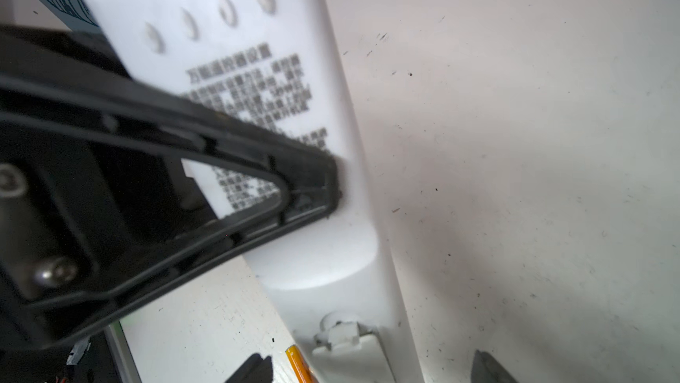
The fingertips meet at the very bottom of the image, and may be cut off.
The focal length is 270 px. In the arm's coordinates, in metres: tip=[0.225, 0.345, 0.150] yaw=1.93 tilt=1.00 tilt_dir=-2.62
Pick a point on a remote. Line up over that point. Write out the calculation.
Remote: at (344, 268)
Where the gripper would land: (374, 366)
Gap right in the picture ≈ -0.002 m
Gap up in the picture ≈ 0.026 m
Picture right, in the arm's axes = (cos(yaw), sin(yaw)) = (cos(1.93), sin(1.93)) = (-0.352, 0.936)
Picture up, in the arm's axes = (-sin(yaw), cos(yaw)) = (-0.936, -0.352)
Move = gap right × picture right + gap up × picture up = -0.002 × (-0.352, 0.936) + 0.026 × (-0.936, -0.352) = (-0.024, -0.011) m
Goal = tip + move = (0.225, 0.345) + (-0.024, -0.011) = (0.201, 0.334) m
Distance to move = √((-0.024)² + (-0.011)²) = 0.026 m
Lined up already (within 0.02 m)? 0.026 ≥ 0.02, so no
